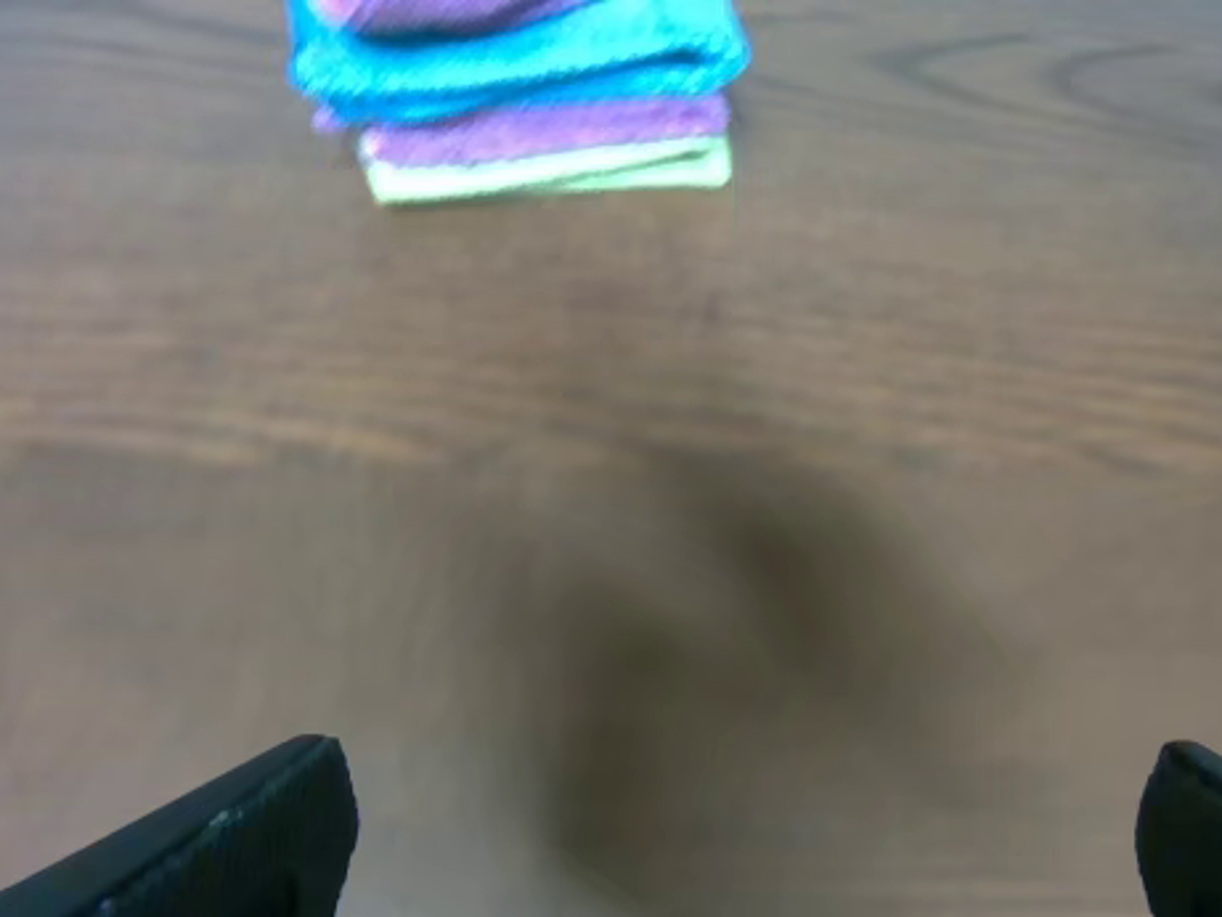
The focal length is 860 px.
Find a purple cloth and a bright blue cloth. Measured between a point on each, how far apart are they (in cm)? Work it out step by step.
Purple cloth: at (528, 131), depth ≈ 34.4 cm
Bright blue cloth: at (629, 49), depth ≈ 31.5 cm
Offset across the image ≈ 4.8 cm
Depth offset = 34.4 - 31.5 = 2.9 cm
Straight-line distance = √(offset across the image² + depth offset²) = √(4.8² + 2.9²) = 5.6 cm
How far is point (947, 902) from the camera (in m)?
0.26
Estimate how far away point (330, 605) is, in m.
0.27
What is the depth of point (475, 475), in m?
0.30
